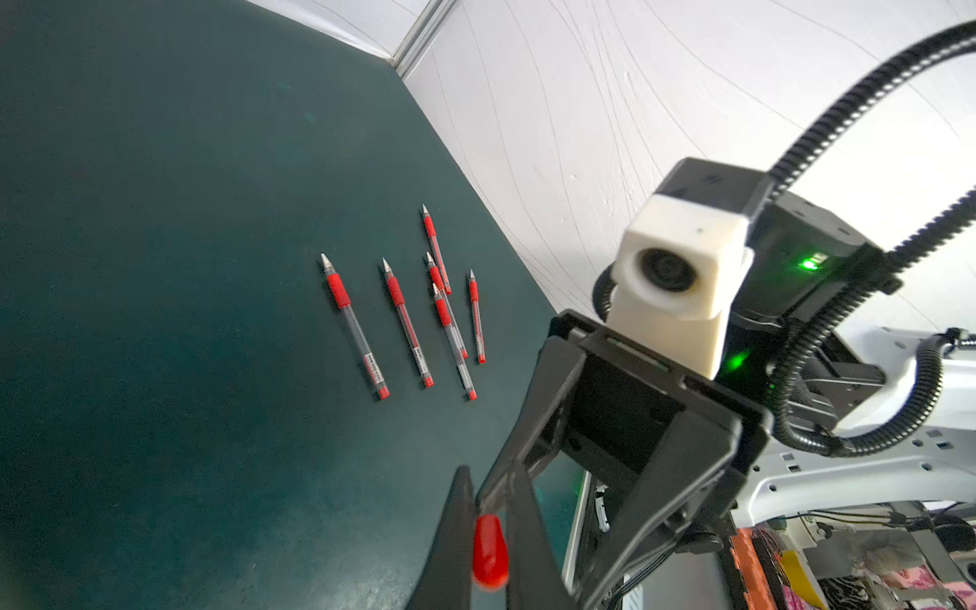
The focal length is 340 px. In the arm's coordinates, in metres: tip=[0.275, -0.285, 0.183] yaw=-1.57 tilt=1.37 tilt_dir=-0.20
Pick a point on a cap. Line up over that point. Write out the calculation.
Cap: at (489, 551)
Going straight down, the gripper lands at: (252, 581)
Offset right in the picture ≈ -0.002 m
Offset up in the picture ≈ -0.015 m (as if seen from straight overhead; perspective puts the point's pixel above the landing spot)
Picture right, in the arm's axes = (cos(yaw), sin(yaw)) = (cos(-1.57), sin(-1.57)) = (0.001, -1.000)
Picture up, in the arm's axes = (-sin(yaw), cos(yaw)) = (1.000, 0.001)
Move = offset right × picture right + offset up × picture up = -0.002 × (0.001, -1.000) + (-0.015) × (1.000, 0.001) = (-0.015, 0.002) m
Target = tip + move = (0.275, -0.285) + (-0.015, 0.002) = (0.260, -0.283) m
Length of the move = √((-0.015)² + 0.002²) = 0.015 m
Lined up before moving (within 0.02 m)? 0.015 < 0.02, so yes
